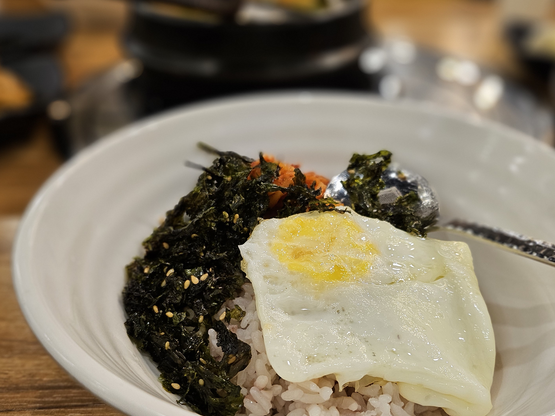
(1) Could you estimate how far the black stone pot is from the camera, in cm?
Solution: ~41.3 cm
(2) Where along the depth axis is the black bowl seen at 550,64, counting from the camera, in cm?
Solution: ~52.4 cm
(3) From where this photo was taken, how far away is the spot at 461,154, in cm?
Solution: ~31.8 cm
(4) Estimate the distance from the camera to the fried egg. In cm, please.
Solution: ~23.5 cm
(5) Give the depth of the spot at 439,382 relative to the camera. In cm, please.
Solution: ~22.4 cm
